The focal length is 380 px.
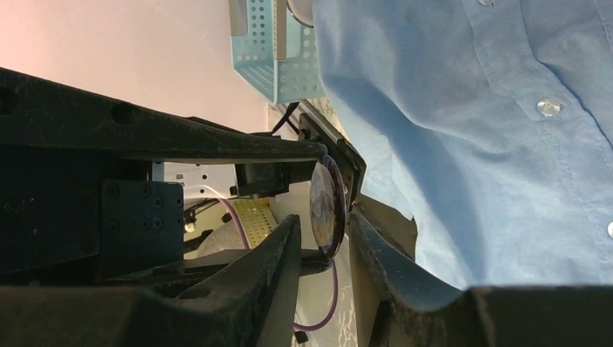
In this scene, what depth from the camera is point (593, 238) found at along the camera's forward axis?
21.4 centimetres

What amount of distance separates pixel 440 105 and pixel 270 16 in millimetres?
564

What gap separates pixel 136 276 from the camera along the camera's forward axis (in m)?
0.153

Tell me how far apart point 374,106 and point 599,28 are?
0.424 ft

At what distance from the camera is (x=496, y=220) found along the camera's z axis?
0.893 feet

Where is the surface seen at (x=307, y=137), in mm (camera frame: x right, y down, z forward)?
(3, -58, 608)

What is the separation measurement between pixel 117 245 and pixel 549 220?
25.0 centimetres

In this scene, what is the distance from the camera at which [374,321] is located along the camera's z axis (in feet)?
0.212

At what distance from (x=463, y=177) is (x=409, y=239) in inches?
5.87

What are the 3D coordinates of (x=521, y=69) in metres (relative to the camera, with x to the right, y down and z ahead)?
(0.114, -0.055, 0.192)

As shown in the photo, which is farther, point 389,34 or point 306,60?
point 306,60

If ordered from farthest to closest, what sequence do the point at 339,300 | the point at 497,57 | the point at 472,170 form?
the point at 339,300 → the point at 472,170 → the point at 497,57

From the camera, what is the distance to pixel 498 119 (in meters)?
0.221

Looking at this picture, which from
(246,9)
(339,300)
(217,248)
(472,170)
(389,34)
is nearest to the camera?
(389,34)

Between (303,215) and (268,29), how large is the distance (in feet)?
1.194

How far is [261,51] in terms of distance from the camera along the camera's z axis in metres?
0.742

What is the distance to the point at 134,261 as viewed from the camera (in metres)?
0.165

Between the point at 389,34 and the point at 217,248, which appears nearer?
the point at 389,34

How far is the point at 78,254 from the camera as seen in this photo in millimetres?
141

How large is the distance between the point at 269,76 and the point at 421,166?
0.456 metres

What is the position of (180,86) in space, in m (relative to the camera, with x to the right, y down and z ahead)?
(-0.246, -0.170, 0.751)

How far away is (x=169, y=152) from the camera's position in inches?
5.45

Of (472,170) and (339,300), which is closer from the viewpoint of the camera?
(472,170)
